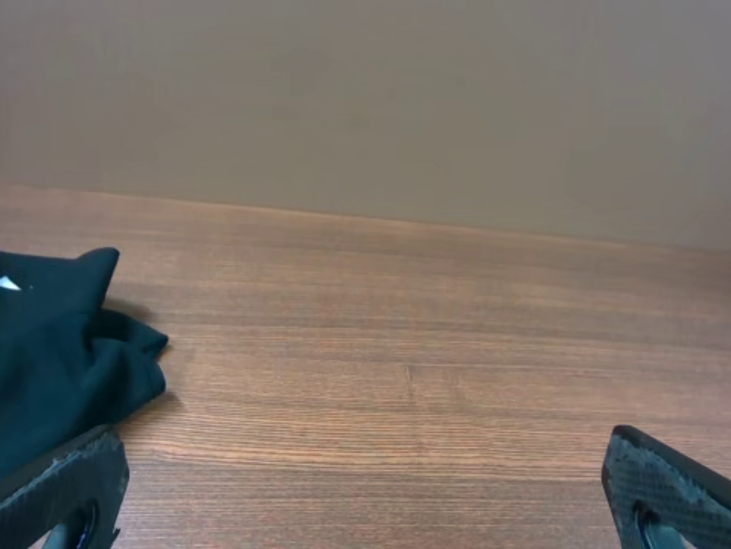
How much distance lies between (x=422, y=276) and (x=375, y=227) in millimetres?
117

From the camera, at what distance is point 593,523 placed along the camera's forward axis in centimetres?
28.3

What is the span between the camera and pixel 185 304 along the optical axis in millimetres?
419

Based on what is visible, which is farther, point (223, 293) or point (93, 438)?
point (223, 293)

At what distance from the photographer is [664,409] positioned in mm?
377

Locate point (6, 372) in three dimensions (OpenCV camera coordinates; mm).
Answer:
(-197, 54, 270)

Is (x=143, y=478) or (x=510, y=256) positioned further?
(x=510, y=256)

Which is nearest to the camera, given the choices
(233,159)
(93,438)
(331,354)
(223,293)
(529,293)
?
(93,438)

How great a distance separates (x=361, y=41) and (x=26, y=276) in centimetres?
38.0

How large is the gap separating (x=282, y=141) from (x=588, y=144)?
36.2 centimetres

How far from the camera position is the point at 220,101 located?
1.770 feet

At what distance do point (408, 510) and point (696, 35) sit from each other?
0.574 m

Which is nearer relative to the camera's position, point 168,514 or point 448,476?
point 168,514

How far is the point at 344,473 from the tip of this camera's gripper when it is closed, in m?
0.216

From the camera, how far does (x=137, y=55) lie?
511 mm

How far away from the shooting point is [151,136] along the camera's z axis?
555 mm

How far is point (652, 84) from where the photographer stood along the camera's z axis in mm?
554

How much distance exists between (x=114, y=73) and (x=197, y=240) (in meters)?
0.196

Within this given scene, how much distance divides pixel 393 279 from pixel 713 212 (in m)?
0.467

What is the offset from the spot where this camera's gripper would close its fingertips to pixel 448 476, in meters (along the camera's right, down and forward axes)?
(0.051, 0.089, 0.205)

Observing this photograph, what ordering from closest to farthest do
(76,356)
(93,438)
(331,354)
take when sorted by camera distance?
(93,438) → (76,356) → (331,354)

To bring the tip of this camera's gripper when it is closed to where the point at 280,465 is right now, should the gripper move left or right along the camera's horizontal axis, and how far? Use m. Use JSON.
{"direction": "left", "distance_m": 0.050}

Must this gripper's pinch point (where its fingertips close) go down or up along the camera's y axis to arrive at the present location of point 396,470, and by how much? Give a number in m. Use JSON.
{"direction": "down", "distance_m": 0.085}

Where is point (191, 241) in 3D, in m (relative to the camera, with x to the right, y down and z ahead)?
(-0.180, -0.034, 0.512)

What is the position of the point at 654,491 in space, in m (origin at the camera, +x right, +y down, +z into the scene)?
(0.047, 0.035, 0.079)

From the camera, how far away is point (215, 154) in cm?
57.1

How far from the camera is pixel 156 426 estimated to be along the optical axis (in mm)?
305
